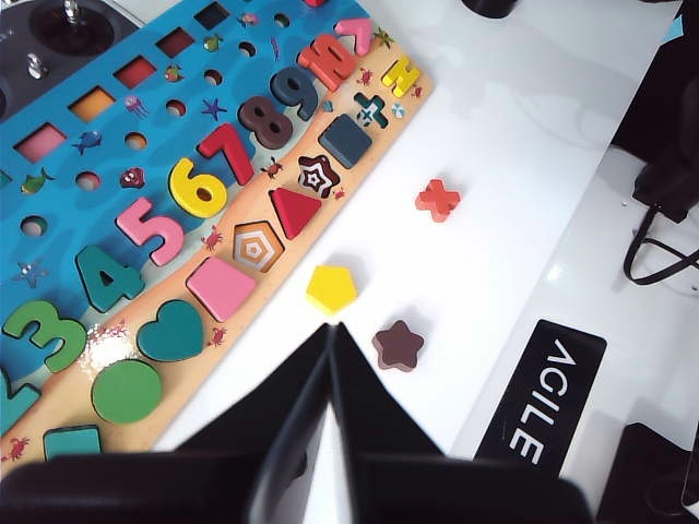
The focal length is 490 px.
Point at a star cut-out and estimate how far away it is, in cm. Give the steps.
Pixel: (397, 344)
Endpoints: (372, 341), (420, 348)
Span in pixels = √((420 − 372)² + (348 − 341)²) = 49 px
Real span ≈ 3.9 cm
Distance = focal length × real span / span in pixels = 490 × 3.9 / 49 = 39.0 cm
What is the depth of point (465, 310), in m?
0.44
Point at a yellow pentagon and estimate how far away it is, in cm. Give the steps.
Pixel: (331, 289)
Endpoints: (310, 301), (350, 273)
Span in pixels = √((350 − 310)² + (301 − 273)²) = 49 px
Real span ≈ 4.1 cm
Distance = focal length × real span / span in pixels = 490 × 4.1 / 49 = 41.0 cm
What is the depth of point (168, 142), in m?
0.39
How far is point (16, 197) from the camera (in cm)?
32.9
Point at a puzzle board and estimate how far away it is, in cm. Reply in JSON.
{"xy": [166, 191], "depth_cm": 37.4}
